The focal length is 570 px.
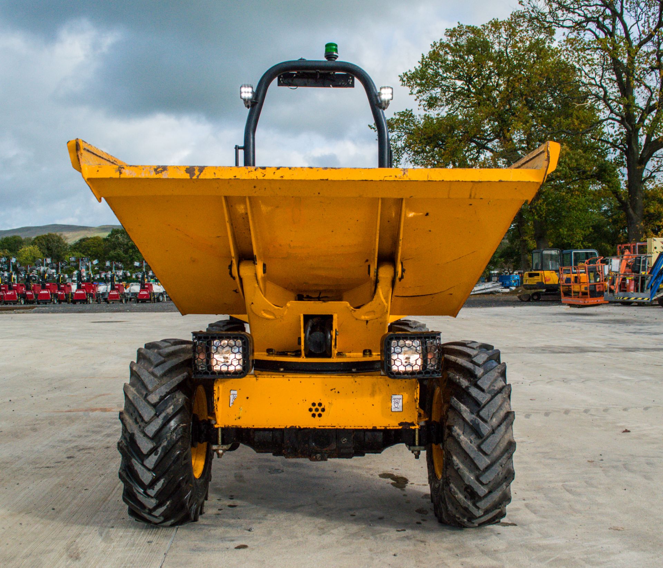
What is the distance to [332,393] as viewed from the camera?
294cm

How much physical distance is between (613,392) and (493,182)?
16.1 feet

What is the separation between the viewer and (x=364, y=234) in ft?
10.3

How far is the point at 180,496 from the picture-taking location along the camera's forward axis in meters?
2.92

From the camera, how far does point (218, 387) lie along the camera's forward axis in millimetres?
2943

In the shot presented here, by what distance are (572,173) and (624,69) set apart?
4935 millimetres

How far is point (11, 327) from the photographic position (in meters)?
15.4

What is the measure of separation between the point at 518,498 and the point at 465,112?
32.5 meters

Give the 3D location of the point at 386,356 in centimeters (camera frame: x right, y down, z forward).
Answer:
(27, 36, 286)

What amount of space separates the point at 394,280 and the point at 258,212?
2.88 ft

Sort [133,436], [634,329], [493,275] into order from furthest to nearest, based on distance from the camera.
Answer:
1. [493,275]
2. [634,329]
3. [133,436]

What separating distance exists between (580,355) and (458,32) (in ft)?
99.8

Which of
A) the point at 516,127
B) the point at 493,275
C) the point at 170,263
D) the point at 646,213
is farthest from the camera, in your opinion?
the point at 493,275

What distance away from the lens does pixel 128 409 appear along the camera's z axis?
2.92 meters

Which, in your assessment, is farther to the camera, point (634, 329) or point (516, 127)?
point (516, 127)

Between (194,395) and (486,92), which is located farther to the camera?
(486,92)

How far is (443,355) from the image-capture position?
3199 millimetres

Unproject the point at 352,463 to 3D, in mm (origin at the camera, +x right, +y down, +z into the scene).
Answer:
(153, 1343, 4273)

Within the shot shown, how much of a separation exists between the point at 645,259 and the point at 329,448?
849 inches

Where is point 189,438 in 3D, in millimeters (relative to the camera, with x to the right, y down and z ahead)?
(-733, 796, 2945)

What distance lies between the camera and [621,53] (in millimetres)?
24719

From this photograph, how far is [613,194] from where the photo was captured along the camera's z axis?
98.1 feet
